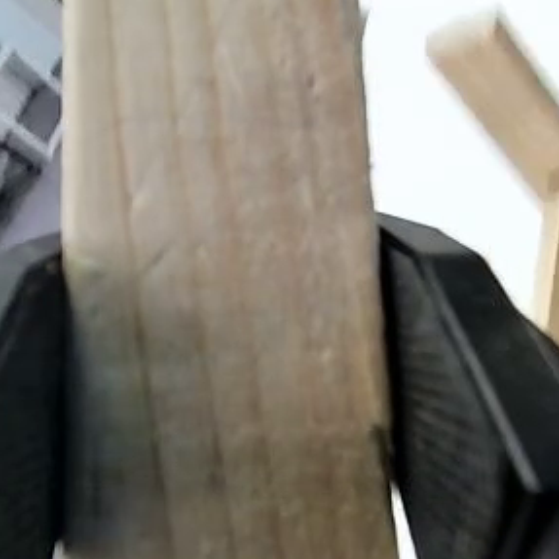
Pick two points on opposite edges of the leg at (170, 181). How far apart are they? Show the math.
Physical size ≈ 3.9 cm
Opposite edges: (62, 183), (368, 179)
Size in pixels = √((368 − 62)² + (183 − 179)²) = 306 px
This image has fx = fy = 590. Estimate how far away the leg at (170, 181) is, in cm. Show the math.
Depth = focal length × physical size / size in pixels = 590 × 3.9 / 306 = 7.5 cm
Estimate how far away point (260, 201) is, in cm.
7.4
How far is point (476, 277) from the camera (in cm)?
6.7
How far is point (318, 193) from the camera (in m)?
0.074
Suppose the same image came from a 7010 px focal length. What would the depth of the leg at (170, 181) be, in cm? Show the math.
Depth = focal length × physical size / size in pixels = 7010 × 3.9 / 306 = 89.3 cm
